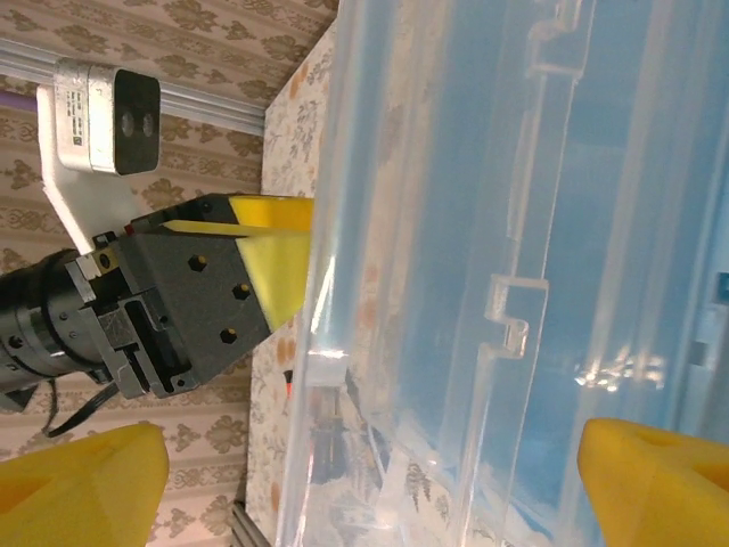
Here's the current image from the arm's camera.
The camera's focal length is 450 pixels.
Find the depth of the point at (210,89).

about 80.5 centimeters

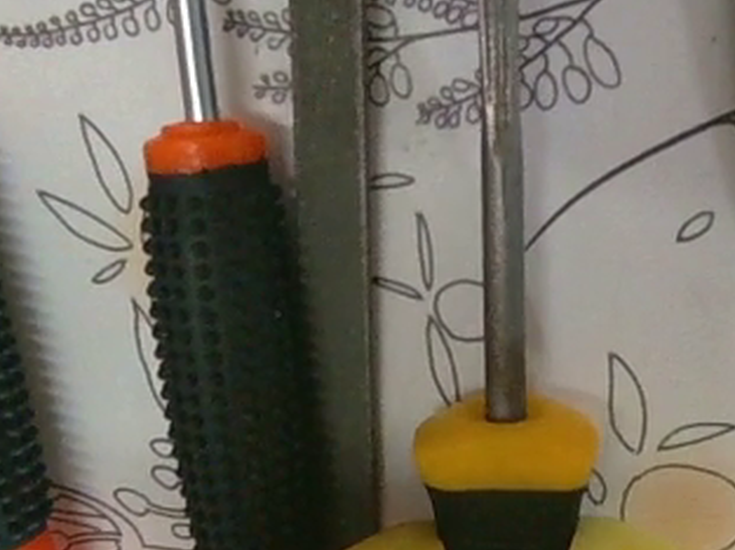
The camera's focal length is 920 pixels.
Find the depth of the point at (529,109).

about 8.5 centimeters

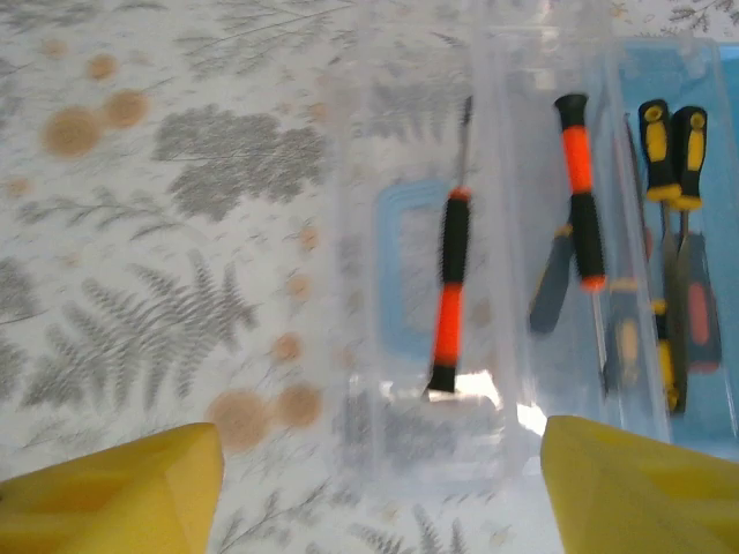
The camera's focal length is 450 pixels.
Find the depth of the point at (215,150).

about 32.8 centimeters

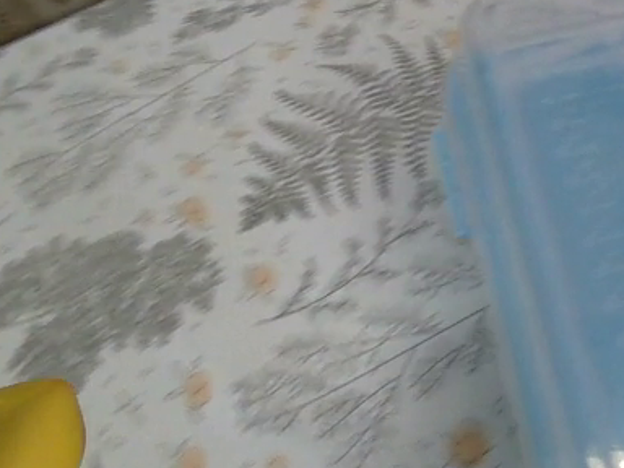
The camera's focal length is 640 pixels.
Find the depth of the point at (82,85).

about 41.4 centimeters

